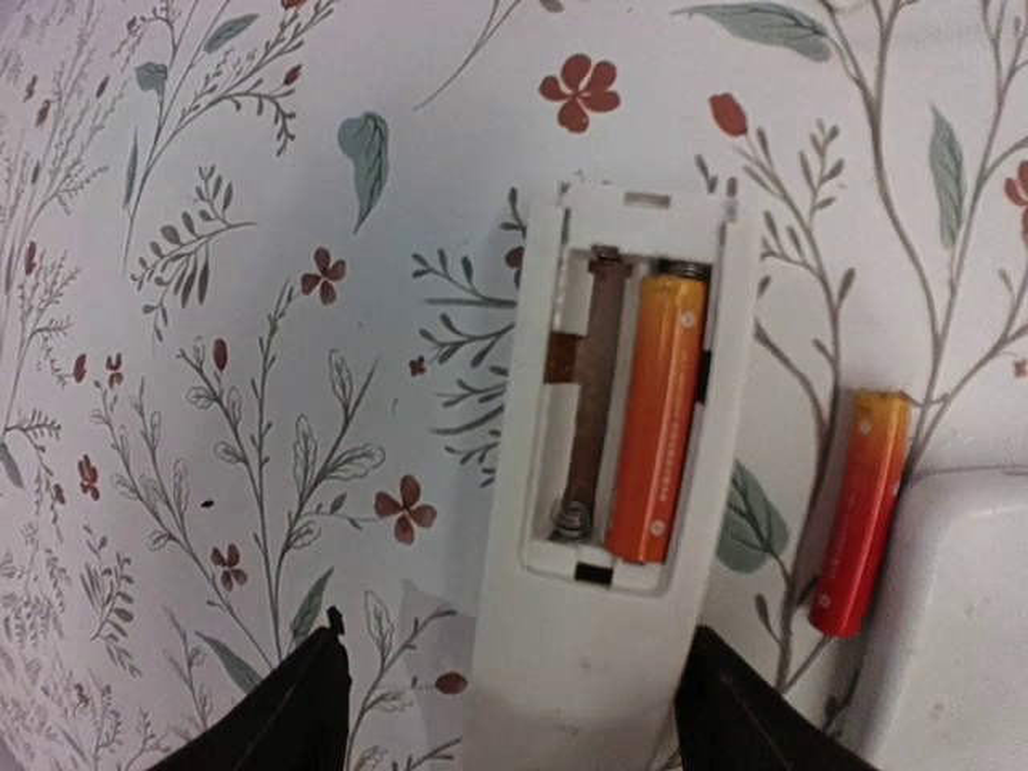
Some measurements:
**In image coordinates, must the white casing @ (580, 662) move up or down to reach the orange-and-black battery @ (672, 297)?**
Up

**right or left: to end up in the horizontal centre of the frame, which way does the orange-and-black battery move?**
Left

